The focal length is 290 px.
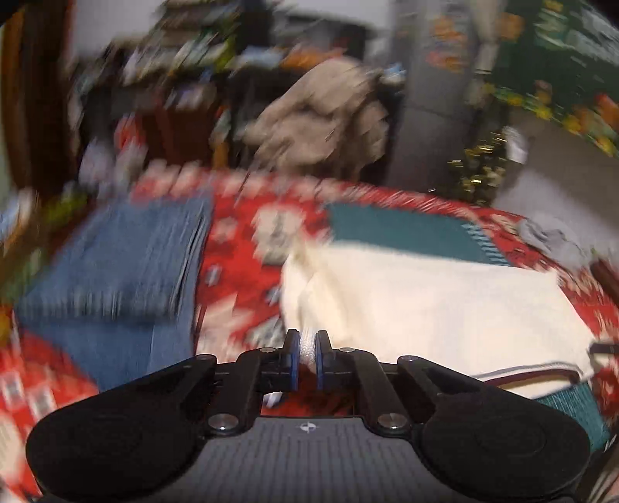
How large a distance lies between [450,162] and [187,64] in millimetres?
1678

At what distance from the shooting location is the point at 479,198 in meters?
1.409

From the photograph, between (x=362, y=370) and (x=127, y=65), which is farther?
(x=127, y=65)

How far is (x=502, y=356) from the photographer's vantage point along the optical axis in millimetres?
225

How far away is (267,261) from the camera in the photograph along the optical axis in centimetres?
31.3

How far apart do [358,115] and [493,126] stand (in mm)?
920

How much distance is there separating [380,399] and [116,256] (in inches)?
10.60

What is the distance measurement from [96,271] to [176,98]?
171.6cm

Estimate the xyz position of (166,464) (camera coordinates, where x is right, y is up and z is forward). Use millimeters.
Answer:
(-28, -38, 41)

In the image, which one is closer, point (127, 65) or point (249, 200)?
point (249, 200)

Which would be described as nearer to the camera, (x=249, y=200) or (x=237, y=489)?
(x=237, y=489)

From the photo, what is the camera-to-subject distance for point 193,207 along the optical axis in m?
0.319

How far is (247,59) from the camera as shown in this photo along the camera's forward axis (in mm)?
1199

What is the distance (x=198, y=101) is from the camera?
143.7cm

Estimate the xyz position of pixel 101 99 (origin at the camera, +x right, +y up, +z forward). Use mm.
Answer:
(-1589, 1314, 1477)

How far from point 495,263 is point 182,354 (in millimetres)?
430

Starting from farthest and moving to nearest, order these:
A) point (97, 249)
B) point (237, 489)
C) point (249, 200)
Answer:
point (249, 200) > point (97, 249) > point (237, 489)

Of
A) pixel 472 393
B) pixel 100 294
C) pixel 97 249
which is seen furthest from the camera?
pixel 97 249

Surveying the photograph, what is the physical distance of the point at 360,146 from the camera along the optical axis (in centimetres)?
115.8

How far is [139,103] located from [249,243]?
1.757m

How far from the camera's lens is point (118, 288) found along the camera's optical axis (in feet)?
0.675

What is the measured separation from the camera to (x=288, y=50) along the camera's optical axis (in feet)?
4.155

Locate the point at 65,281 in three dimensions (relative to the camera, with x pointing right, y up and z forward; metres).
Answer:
(-0.230, -0.010, 0.200)
